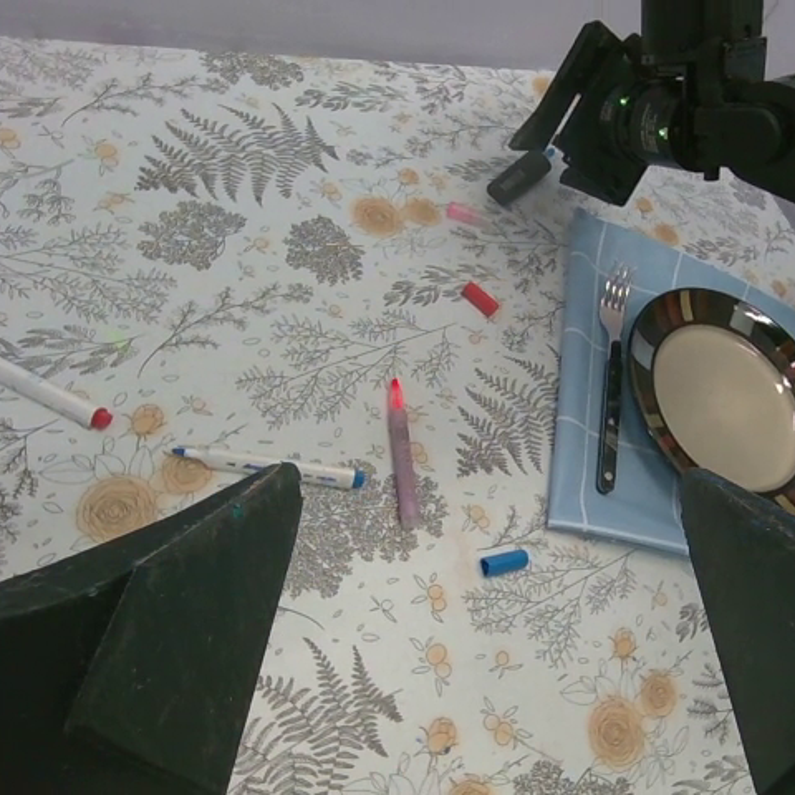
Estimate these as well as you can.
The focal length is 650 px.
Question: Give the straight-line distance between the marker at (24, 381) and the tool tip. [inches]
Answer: approx 13.1 in

